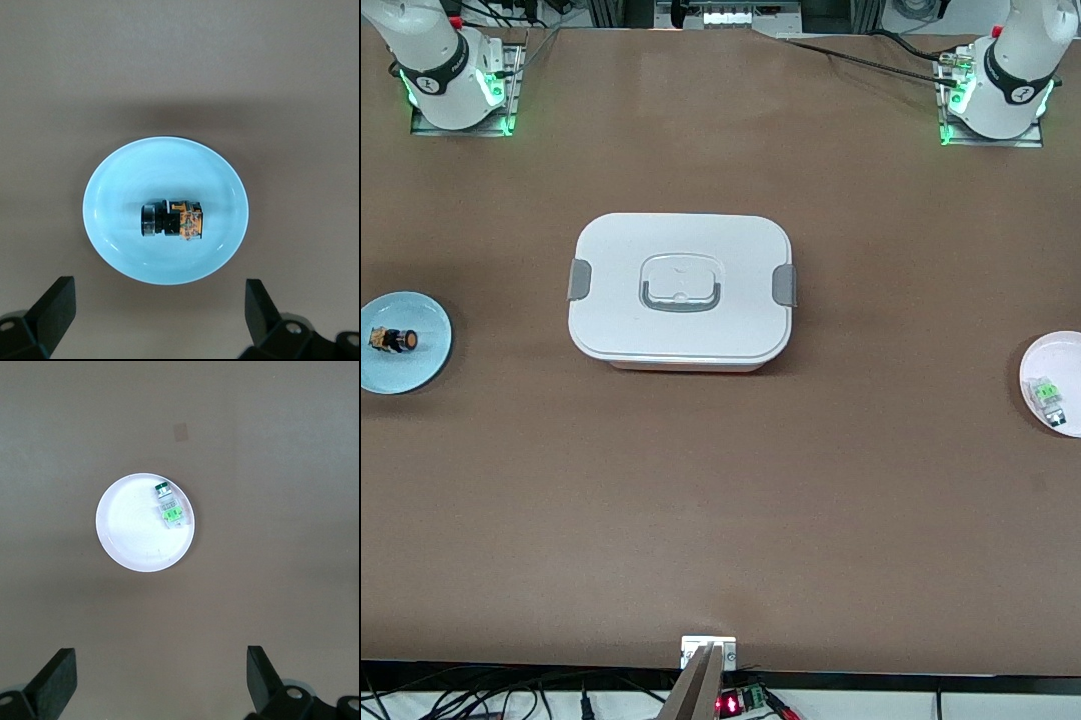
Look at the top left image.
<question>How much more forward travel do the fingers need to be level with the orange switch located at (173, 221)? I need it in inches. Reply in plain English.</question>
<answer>6 inches forward.</answer>
